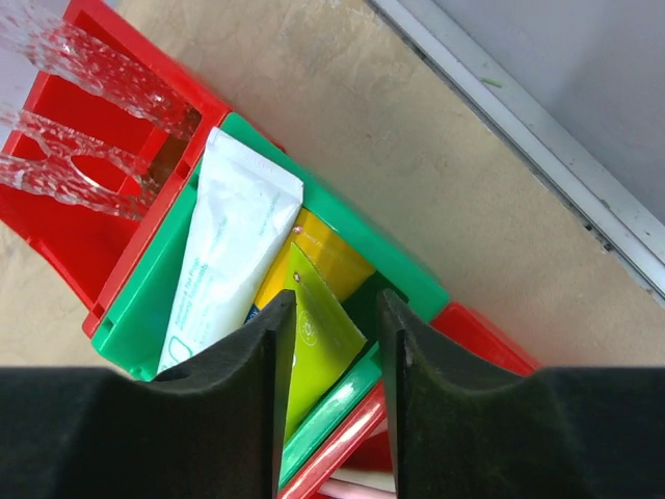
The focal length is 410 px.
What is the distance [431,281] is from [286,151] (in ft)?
0.476

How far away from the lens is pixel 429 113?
223 mm

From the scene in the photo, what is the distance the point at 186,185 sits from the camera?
184 mm

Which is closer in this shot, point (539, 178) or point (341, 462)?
point (341, 462)

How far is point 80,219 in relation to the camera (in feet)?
0.948

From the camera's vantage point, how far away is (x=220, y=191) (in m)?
0.169

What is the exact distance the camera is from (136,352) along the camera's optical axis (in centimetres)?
23.0

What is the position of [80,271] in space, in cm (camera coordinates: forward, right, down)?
(27.3, -17.5, 1.1)

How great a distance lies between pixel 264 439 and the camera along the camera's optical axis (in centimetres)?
7.8

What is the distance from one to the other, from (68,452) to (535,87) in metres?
0.235

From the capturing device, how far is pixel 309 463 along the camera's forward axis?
0.164 metres

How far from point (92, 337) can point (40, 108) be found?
0.427ft

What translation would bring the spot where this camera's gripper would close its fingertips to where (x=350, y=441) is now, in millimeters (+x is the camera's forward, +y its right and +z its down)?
(9, 6, 57)

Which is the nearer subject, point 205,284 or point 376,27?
point 205,284

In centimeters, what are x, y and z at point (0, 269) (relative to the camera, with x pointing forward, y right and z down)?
(36.3, -30.5, 1.3)

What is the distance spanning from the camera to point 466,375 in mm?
73

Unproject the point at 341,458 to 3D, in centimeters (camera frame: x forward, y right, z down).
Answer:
(16.1, 0.1, 8.1)

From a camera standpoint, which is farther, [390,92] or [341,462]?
[390,92]

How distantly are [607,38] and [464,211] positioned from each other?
96 millimetres

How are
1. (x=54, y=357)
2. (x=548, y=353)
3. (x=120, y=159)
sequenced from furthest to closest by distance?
(x=54, y=357) > (x=120, y=159) > (x=548, y=353)

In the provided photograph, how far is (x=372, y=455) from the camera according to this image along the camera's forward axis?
0.201 meters

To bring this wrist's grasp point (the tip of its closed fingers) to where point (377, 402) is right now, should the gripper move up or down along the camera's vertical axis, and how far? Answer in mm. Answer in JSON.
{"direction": "down", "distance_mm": 40}

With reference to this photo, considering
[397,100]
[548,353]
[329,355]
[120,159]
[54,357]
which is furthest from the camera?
[54,357]

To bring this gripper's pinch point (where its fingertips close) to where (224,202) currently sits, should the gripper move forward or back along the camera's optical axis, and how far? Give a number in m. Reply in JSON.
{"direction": "forward", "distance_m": 0.019}

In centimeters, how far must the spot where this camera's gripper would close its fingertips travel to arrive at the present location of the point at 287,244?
3.7

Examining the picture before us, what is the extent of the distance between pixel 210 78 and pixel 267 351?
24.2 centimetres
